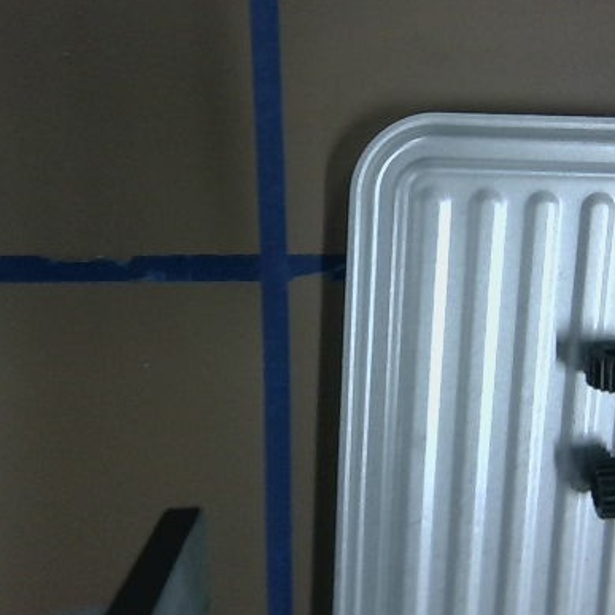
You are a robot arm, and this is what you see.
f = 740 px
Question: hmm, the ribbed metal tray at 517,240... left of my hand or right?
Answer: Right.

Question: How far forward is the ribbed metal tray at 517,240, measured from the fingertips along where the gripper points (meters)?
Answer: 0.117 m.

Question: up or down, tool frame, gripper line to the ribbed metal tray at 517,240, how far
Give it in meters.
Answer: 0.051 m up.

